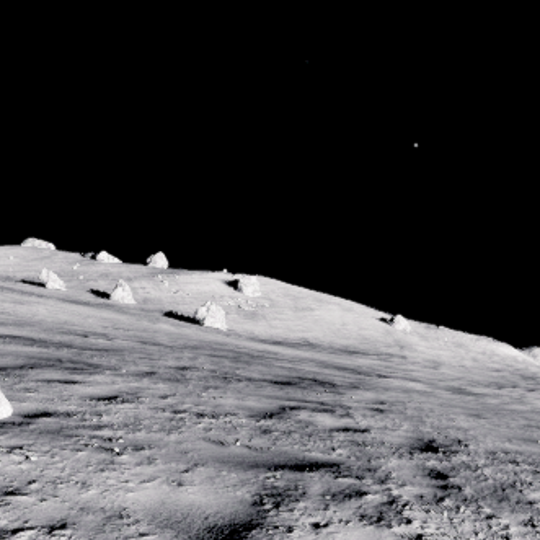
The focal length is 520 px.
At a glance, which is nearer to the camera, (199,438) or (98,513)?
(98,513)

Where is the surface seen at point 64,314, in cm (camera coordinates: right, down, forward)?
(-891, 195, 2278)

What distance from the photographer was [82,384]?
24.8ft

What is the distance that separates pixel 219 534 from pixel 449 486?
248cm

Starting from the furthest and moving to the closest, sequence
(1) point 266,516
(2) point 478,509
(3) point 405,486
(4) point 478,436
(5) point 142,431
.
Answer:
(4) point 478,436, (5) point 142,431, (3) point 405,486, (2) point 478,509, (1) point 266,516

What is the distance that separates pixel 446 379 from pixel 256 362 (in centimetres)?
1890

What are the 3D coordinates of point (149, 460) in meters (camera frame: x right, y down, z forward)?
(-1.01, 1.61, 4.49)

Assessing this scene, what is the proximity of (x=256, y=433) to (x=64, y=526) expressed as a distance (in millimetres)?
3156

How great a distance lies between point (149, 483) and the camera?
13.2ft

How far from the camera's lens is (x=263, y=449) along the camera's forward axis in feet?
17.8

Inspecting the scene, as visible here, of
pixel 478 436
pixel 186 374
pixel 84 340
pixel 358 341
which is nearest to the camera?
pixel 478 436

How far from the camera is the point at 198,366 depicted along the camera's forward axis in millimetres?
11874

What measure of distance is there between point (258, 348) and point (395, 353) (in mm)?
35274

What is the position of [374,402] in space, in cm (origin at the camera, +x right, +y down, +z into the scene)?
(208, 265, 1060)

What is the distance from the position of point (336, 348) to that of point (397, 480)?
4517 cm

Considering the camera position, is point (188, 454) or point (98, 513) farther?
point (188, 454)

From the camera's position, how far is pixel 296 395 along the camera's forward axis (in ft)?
31.7

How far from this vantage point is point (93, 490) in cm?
379

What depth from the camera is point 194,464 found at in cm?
456

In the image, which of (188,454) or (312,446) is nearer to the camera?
(188,454)

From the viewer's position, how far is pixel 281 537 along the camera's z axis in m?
3.43

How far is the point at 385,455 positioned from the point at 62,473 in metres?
3.22

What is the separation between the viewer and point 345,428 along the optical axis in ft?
23.8
